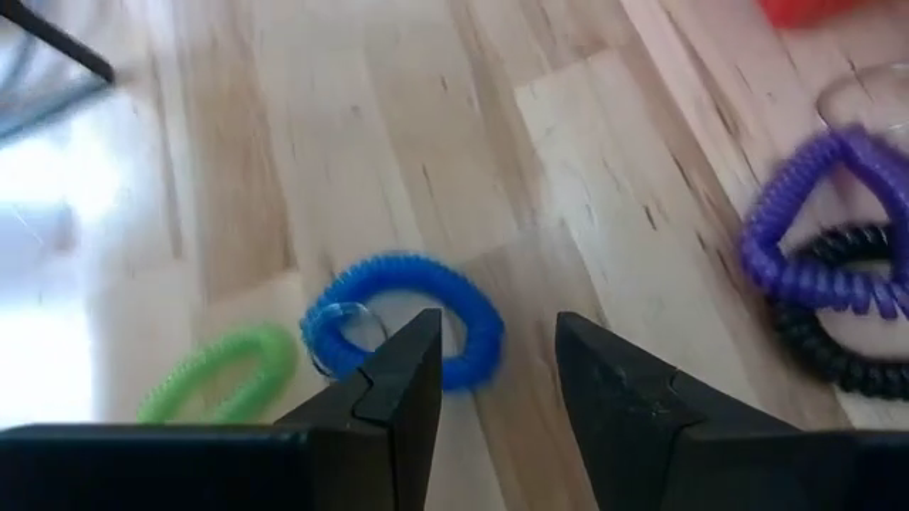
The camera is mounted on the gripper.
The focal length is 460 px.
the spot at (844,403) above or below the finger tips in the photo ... below
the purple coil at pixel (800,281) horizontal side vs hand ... right
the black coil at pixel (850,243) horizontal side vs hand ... right
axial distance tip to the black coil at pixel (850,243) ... 1.2 cm
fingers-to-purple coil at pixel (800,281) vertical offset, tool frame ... up 1.4 cm
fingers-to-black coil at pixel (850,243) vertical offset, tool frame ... up 2.0 cm
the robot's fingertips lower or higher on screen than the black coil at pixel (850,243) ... lower
